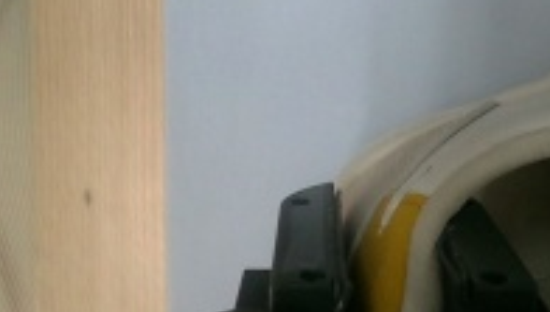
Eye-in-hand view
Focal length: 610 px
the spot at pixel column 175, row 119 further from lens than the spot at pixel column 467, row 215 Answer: Yes
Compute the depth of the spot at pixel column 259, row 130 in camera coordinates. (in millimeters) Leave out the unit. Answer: 158
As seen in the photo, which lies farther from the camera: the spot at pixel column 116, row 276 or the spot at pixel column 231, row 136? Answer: spot at pixel column 116, row 276
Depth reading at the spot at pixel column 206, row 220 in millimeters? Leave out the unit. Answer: 160
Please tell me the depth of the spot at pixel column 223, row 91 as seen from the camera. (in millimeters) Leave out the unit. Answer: 159
